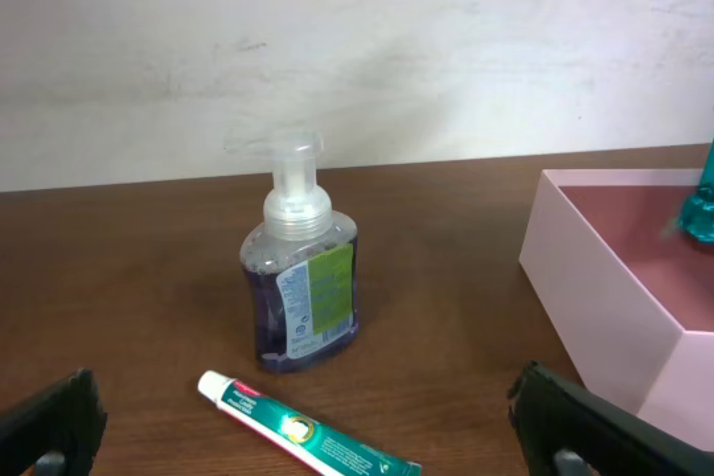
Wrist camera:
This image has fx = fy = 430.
Relative to the gripper, the shallow white-walled box at [632, 286] is on the right.
The correct sideways move for the gripper to avoid the teal mouthwash bottle at [705, 220] is to the left.
Moving the soap pump bottle at [300, 246] over to the shallow white-walled box at [632, 286] requires a horizontal shift in the frame to the right.
The way the toothpaste tube must go, vertically in the frame, to land at the teal mouthwash bottle at [705, 220] is up.
Horizontal move in the image needed to bring the toothpaste tube to the teal mouthwash bottle at [705, 220]: right.
The way the shallow white-walled box at [632, 286] must go, vertically in the frame, to land at the toothpaste tube is down.
The answer for where the toothpaste tube is vertically in the image relative to the soap pump bottle at [300, 246] is down.
